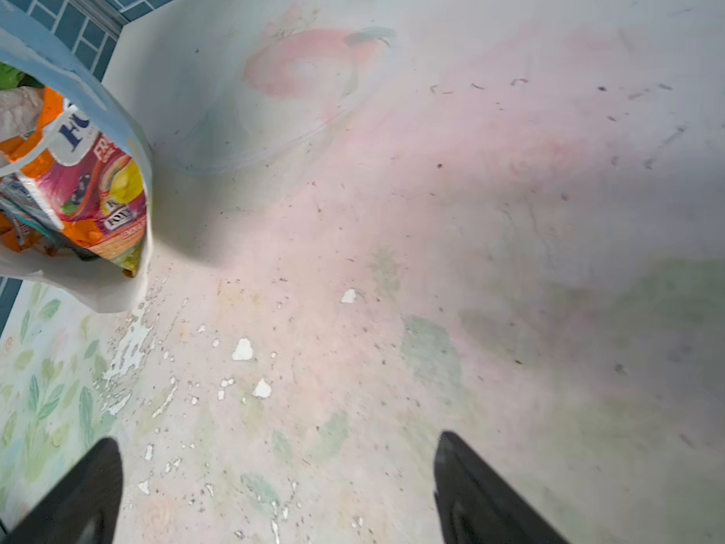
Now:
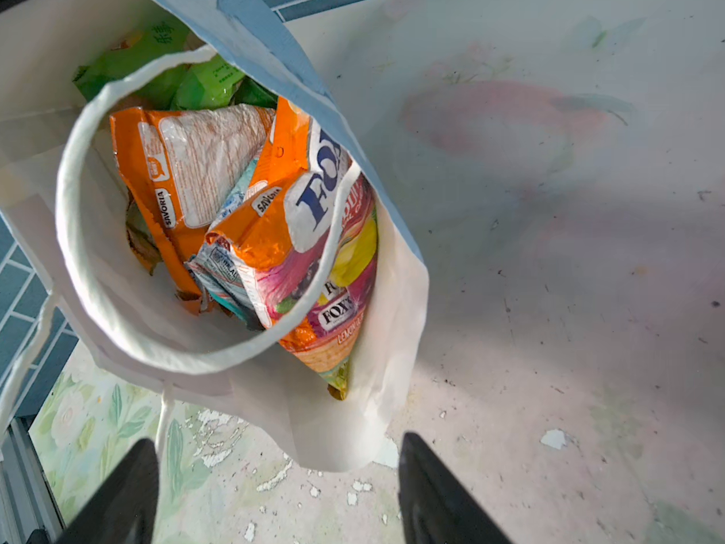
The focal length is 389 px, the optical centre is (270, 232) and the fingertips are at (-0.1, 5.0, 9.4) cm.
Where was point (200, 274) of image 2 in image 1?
[2, 199]
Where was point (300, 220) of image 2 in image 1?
[58, 143]
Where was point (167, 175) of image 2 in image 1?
out of view
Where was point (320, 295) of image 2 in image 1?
[101, 206]
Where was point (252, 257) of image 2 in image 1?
[28, 170]
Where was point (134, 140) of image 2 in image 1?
out of view
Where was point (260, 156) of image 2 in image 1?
[39, 119]
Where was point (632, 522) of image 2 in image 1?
[394, 336]
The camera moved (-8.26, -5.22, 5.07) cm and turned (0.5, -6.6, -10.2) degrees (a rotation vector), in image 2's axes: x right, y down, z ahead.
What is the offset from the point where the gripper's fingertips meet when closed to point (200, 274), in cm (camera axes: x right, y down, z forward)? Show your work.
Same point in image 1: (2, 199)
Lens distortion: small
Corrected for the turn = (2, 199) rotated by (-0.5, 6.6, 10.2) degrees = (72, 165)
Parallax in x = 72 − 200 = -128 px
Pixels from centre = 72 − 270 = -198 px
Depth = (focal length × move right − pixels from centre × move ahead) ÷ parallax = (389 × (-8.26) − (-198) × 5.07) ÷ (-128) = (-3213.14 − (-1003.86)) ÷ (-128) = -2209.28 ÷ (-128) = 17.3 cm
Right of the camera ≈ -3.1 cm
Down from the camera ≈ 1.7 cm
From the fingertips = (right, down, depth) − fingertips = (-3.1, 1.7, 17.3) − (-0.1, 5.0, 9.4) = (-3.0, -3.3, 7.9) cm
Between the fingers? no
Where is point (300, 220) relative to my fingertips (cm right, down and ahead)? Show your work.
Same point in image 1: (58, 143)
Lens distortion: small
Corrected for the turn = (58, 143) rotated by (-0.5, 6.6, 10.2) degrees = (130, 121)
Parallax in x = 130 − 300 = -170 px
Pixels from centre = 130 − 270 = -140 px
Depth = (focal length × move right − pixels from centre × move ahead) ÷ parallax = (389 × (-8.26) − (-140) × 5.07) ÷ (-170) = (-3213.14 − (-709.8)) ÷ (-170) = -2503.34 ÷ (-170) = 14.7 cm
Right of the camera = (x − centre x) × depth ÷ focal length = (300 − 270) × 14.7 ÷ 389 = 1.1 cm
Down from the camera = (y − centre y) × depth ÷ focal length = (220 − 232) × 14.7 ÷ 389 = -0.5 cm
From the fingertips = (right, down, depth) − fingertips = (1.1, -0.5, 14.7) − (-0.1, 5.0, 9.4) = (1.2, -5.5, 5.3) cm
Between the fingers? no
